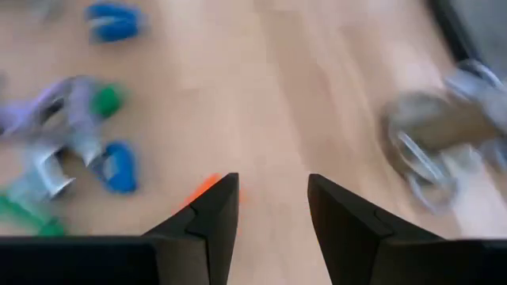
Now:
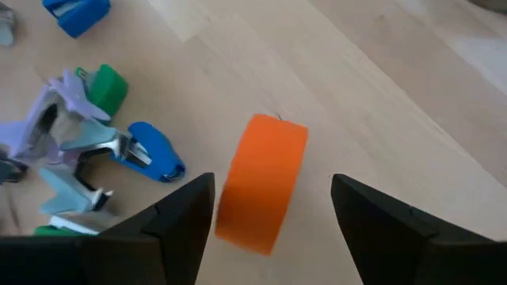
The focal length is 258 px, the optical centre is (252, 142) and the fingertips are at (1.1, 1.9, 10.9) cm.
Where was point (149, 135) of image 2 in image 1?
[119, 155]
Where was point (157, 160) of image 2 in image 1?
[118, 177]
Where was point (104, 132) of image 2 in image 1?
[85, 141]
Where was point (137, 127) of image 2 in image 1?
[114, 146]
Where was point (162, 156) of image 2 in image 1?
[123, 175]
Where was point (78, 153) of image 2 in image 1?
[60, 144]
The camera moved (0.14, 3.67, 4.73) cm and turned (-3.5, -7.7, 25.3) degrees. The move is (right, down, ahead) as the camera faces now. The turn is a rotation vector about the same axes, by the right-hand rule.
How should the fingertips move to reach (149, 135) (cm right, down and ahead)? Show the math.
Match in image 1: (119, 155)
Lens distortion: small
Without the rotation = (119, 155) rotated by (3.5, 7.7, -25.3) degrees = (174, 184)
Shift in y = 184 - 135 = 49 px
Pixels from centre = 184 - 142 = 42 px
Depth = (focal length * move down - pixels from centre * move ahead) / shift = (258 * 3.67 - 42 * 4.73) / 49 = (946.86 - 198.66) / 49 = 748.2 / 49 = 15.3 cm
Right of the camera = (x - centre x) * depth / focal length = (149 - 252) * 15.3 / 258 = -6.1 cm
Down from the camera = (y - centre y) * depth / focal length = (135 - 142) * 15.3 / 258 = -0.4 cm
Offset = (right, down, depth) - fingertips = (-6.1, -0.4, 15.3) - (1.1, 1.9, 10.9) = (-7.2, -2.3, 4.4) cm
Between the fingers? no
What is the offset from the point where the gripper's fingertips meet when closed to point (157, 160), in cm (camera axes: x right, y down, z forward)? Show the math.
Match in image 1: (118, 177)
Lens distortion: small
Without the rotation = (118, 177) rotated by (3.5, 7.7, -25.3) degrees = (182, 203)
Shift in y = 203 - 160 = 43 px
Pixels from centre = 203 - 142 = 61 px
Depth = (focal length * move down - pixels from centre * move ahead) / shift = (258 * 3.67 - 61 * 4.73) / 43 = (946.86 - 288.53) / 43 = 658.33 / 43 = 15.3 cm
Right of the camera = (x - centre x) * depth / focal length = (157 - 252) * 15.3 / 258 = -5.6 cm
Down from the camera = (y - centre y) * depth / focal length = (160 - 142) * 15.3 / 258 = 1.1 cm
Offset = (right, down, depth) - fingertips = (-5.6, 1.1, 15.3) - (1.1, 1.9, 10.9) = (-6.7, -0.8, 4.4) cm
Between the fingers? no
